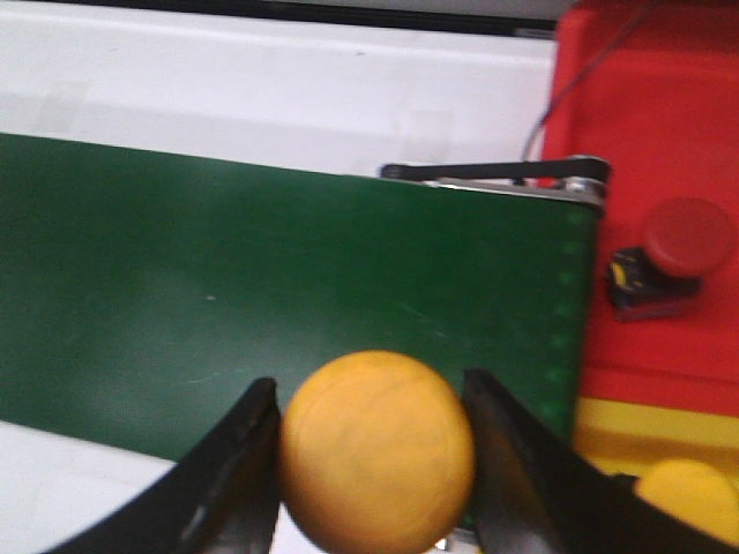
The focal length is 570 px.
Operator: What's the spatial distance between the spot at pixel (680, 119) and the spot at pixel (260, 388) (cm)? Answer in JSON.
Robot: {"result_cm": 34.5}
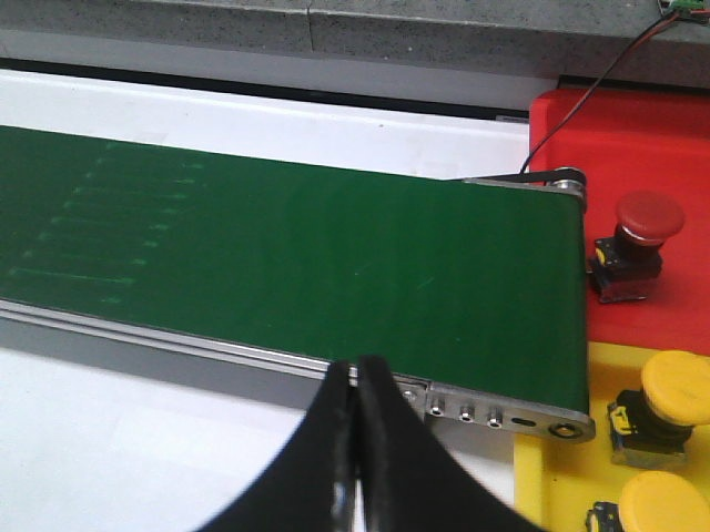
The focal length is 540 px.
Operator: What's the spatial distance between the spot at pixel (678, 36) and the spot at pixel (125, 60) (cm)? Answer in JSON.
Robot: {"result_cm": 51.3}
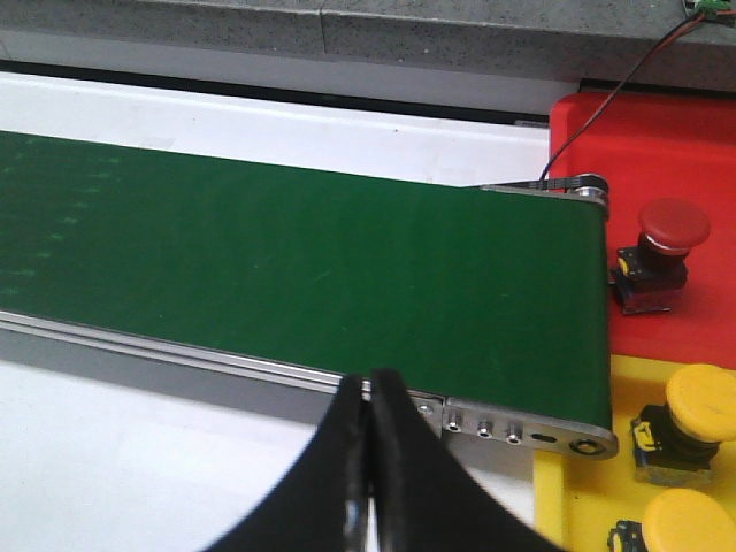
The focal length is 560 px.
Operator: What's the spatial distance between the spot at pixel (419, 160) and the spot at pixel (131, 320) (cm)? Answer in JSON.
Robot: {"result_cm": 27.9}
